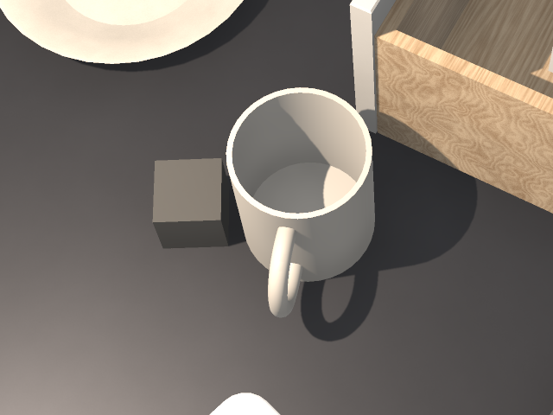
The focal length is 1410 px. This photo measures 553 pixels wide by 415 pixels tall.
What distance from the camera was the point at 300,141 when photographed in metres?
0.782

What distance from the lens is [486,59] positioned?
812 mm

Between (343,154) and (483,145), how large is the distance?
8.0 cm

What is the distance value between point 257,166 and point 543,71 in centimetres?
17.4

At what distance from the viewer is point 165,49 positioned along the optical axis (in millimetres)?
823

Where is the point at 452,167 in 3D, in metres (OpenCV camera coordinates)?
(0.100, -0.023, 0.803)

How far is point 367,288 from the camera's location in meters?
0.777

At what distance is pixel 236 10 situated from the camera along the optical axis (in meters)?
0.857

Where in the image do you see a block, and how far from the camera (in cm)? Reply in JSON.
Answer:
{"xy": [191, 203], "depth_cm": 76.6}

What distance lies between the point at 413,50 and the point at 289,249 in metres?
0.116

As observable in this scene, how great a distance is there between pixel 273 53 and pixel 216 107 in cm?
4.9

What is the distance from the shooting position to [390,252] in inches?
30.89

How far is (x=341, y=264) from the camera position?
0.771 m

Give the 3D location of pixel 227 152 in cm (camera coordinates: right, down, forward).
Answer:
(-2.5, -2.8, 72.1)

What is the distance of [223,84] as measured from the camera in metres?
0.837

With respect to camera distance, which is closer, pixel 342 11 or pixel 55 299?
pixel 55 299

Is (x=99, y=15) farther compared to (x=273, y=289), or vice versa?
(x=99, y=15)

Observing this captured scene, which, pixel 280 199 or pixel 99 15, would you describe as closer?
pixel 280 199
